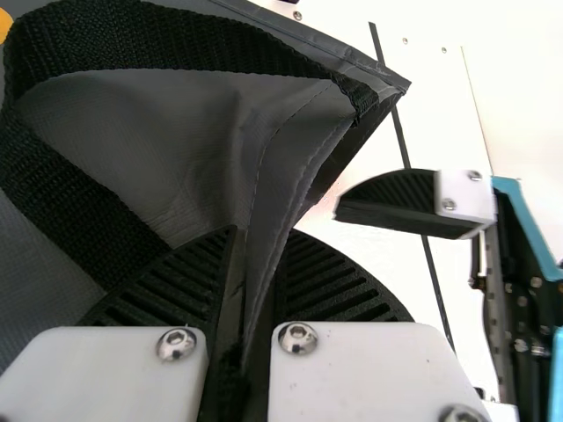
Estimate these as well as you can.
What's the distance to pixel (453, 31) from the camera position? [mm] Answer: 677 millimeters
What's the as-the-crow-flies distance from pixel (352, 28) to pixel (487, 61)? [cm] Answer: 36.8 centimeters
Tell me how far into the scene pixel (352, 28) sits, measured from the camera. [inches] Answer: 21.3 inches
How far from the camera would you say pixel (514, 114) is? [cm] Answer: 69.3 centimeters
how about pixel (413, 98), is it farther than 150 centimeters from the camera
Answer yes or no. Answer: No
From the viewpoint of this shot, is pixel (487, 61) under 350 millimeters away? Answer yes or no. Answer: No
